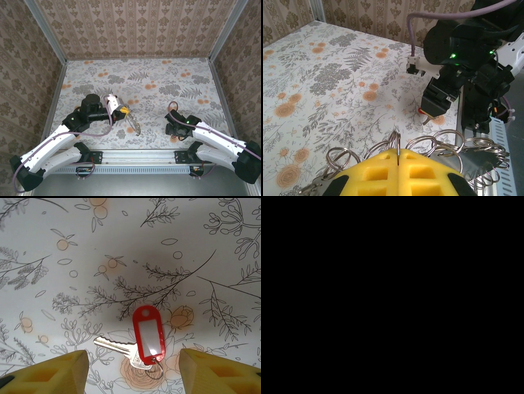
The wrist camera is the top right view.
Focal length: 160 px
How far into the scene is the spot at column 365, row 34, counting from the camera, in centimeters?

About 71.8 centimeters.

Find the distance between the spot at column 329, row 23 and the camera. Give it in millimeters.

About 834 millimeters.

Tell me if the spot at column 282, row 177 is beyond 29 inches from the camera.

Nope.

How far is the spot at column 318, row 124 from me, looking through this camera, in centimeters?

About 38.6 centimeters.

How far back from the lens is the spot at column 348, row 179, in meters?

About 0.062 meters.

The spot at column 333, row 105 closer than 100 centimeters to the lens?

Yep.

